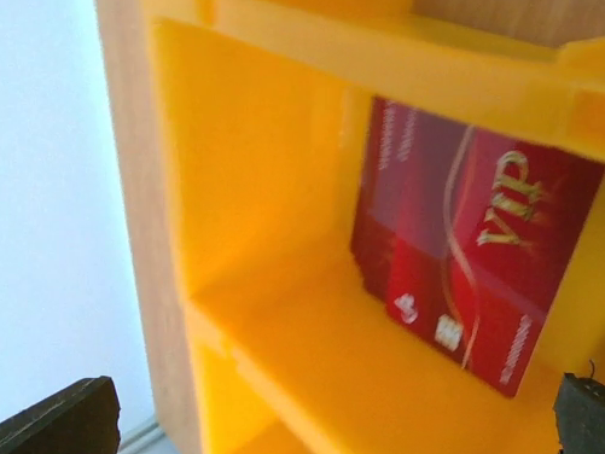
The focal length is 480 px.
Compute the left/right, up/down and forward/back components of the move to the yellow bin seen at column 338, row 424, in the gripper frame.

right by 1 millimeter, down by 40 millimeters, forward by 32 millimeters

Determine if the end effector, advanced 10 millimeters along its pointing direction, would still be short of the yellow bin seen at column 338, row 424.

yes

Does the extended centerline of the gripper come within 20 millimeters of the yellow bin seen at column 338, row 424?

no

